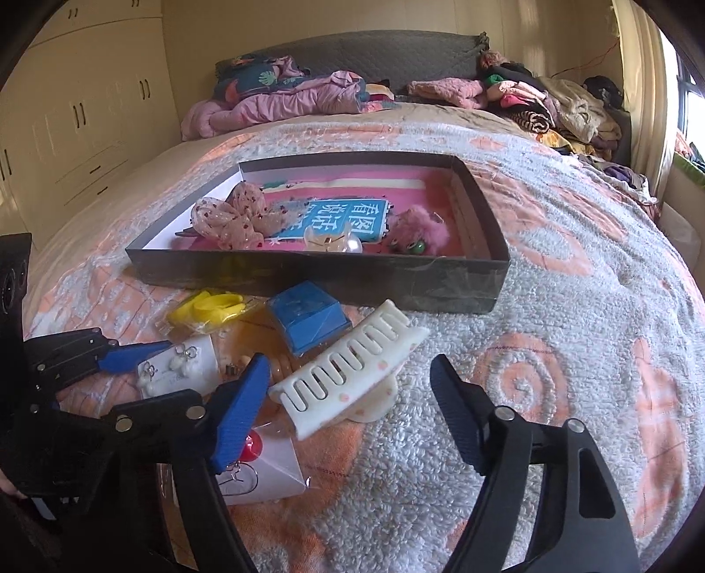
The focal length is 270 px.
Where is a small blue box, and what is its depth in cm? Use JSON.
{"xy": [309, 315], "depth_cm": 12.4}
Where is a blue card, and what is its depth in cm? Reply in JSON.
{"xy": [326, 215], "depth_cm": 24.8}
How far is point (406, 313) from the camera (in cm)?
16.2
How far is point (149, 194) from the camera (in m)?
0.475
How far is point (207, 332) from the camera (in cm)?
13.7
